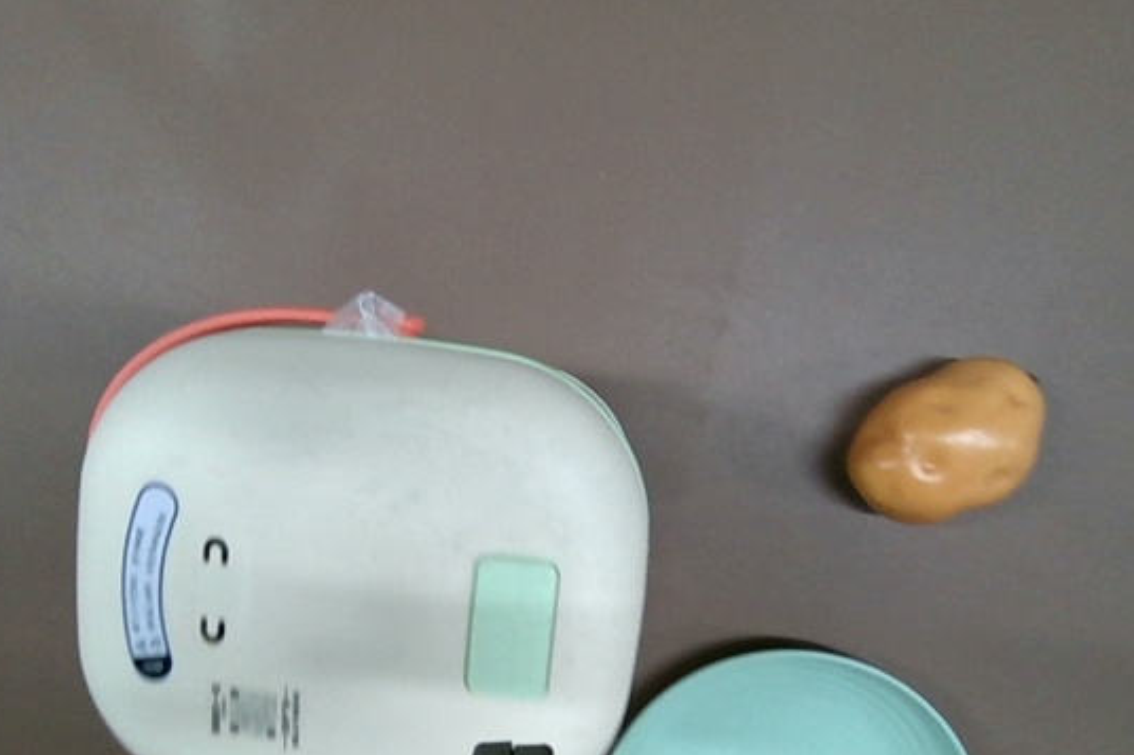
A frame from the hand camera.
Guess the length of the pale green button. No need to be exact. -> At full length, the pale green button measures close to 4 centimeters.
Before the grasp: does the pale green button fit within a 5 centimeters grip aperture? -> yes
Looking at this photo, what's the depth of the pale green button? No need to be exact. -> Measured from the camera, the pale green button is 25 centimeters away.
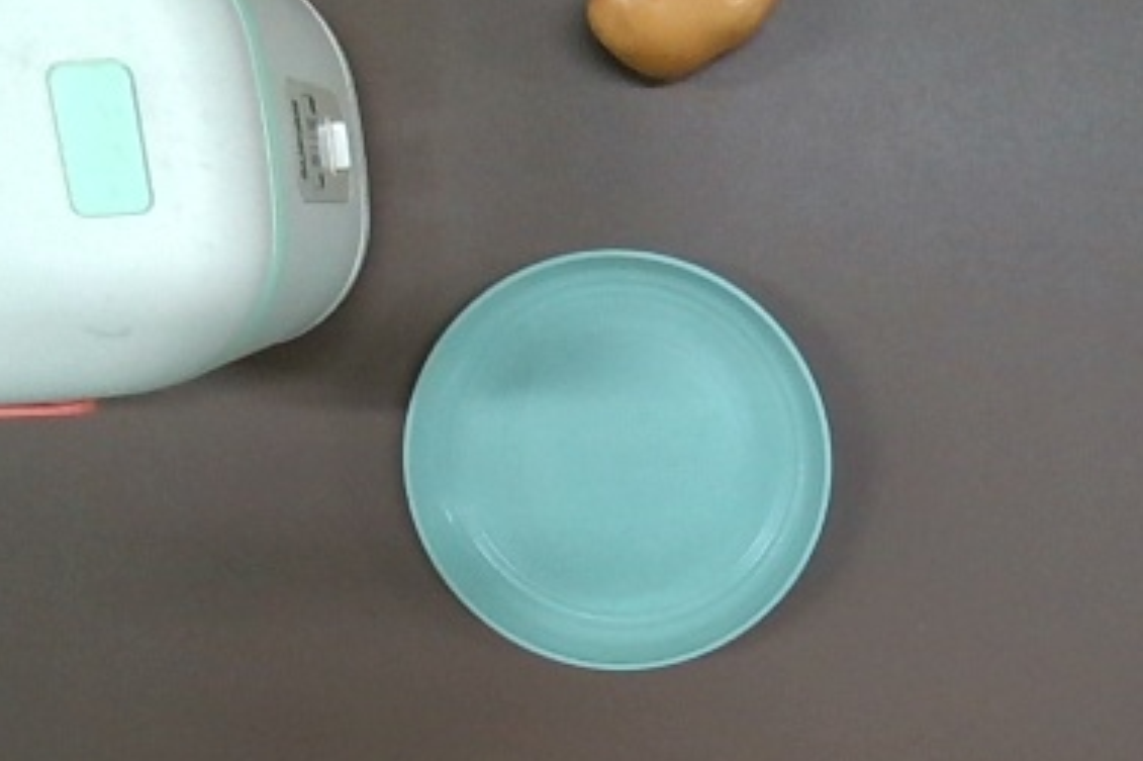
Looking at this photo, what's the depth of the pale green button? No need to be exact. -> Measured from the camera, the pale green button is 35 centimeters away.
